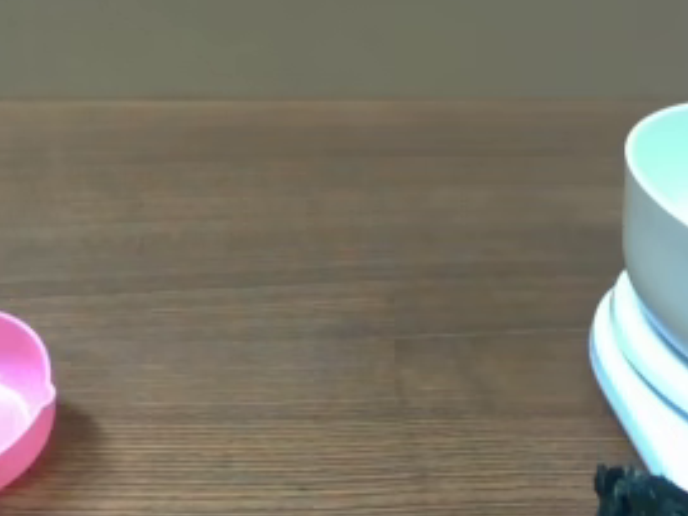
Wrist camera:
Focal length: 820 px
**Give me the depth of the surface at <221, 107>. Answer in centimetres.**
Approx. 59.4 cm

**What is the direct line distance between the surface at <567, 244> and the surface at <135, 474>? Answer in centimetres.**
Approx. 27.6 cm

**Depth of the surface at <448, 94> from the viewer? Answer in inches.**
Approx. 25.0 in

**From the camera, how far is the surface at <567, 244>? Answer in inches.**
Approx. 18.6 in

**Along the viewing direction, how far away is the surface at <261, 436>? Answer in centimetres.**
Approx. 33.1 cm

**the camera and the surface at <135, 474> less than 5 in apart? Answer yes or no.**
No

